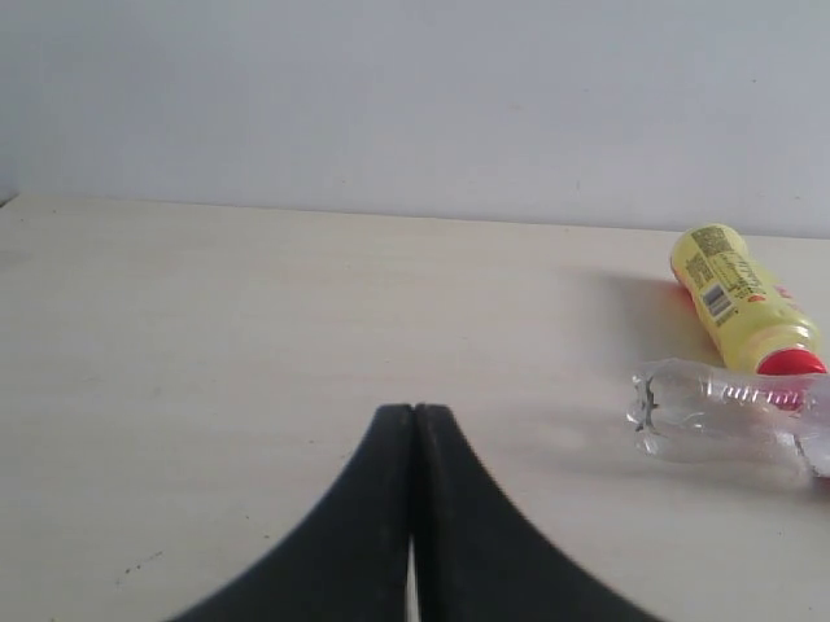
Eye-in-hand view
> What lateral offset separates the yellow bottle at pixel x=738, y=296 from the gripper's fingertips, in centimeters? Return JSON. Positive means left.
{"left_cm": -24.4}
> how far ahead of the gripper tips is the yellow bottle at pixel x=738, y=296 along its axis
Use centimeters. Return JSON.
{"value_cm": 35.1}
